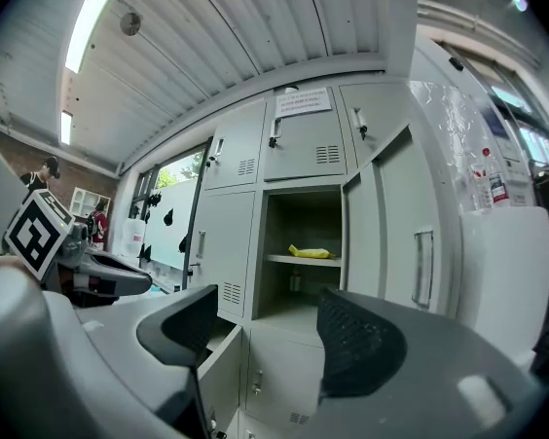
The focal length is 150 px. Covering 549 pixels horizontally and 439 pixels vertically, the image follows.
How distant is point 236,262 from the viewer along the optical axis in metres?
0.459

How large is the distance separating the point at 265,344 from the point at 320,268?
1.499 feet

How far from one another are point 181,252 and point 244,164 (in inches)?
59.98

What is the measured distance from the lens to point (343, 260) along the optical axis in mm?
345

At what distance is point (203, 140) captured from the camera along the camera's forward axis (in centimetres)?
185.3

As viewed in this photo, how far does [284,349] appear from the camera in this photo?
1.125ft

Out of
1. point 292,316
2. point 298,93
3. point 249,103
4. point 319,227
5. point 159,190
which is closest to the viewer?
point 292,316

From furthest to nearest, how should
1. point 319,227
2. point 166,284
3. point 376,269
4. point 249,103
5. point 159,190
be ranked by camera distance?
point 159,190 > point 166,284 > point 249,103 > point 319,227 > point 376,269

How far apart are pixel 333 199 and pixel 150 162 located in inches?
134.94

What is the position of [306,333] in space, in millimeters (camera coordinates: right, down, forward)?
(90, 318, 349)

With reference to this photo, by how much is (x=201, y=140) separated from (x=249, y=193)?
1.978 meters

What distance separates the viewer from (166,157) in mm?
2207

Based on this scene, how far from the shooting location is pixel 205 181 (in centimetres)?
59.6

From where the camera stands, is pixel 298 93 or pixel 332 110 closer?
pixel 332 110

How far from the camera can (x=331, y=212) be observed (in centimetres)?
76.0

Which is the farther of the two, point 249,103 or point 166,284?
point 166,284

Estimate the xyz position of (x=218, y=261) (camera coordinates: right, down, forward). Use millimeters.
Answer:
(-195, 147, 485)

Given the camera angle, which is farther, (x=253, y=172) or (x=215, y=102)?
(x=215, y=102)

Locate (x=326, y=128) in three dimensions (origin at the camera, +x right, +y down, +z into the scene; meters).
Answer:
(0.174, -0.302, 0.427)

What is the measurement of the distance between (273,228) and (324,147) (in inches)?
13.31

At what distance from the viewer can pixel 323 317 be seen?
8.1cm

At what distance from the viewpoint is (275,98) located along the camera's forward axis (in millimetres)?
544

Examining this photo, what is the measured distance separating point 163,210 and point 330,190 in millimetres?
2514
